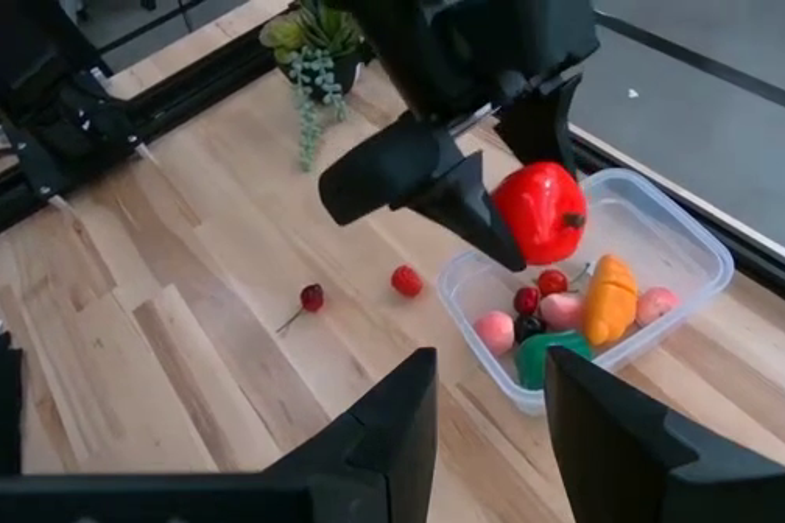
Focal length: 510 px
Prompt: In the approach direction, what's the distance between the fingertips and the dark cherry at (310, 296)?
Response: 31.1cm.

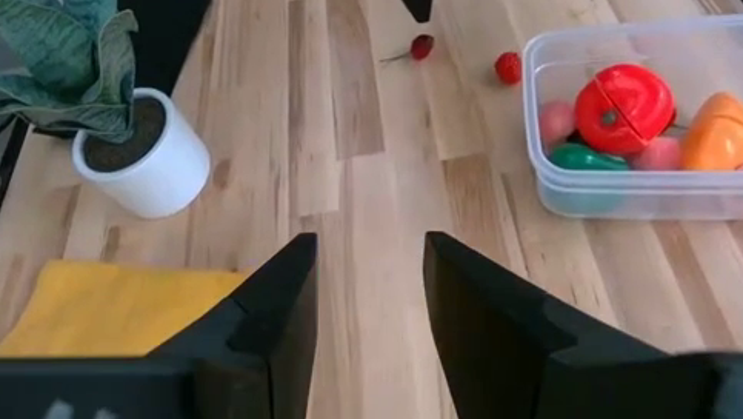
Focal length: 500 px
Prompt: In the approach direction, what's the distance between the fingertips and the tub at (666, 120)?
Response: 22.0cm.

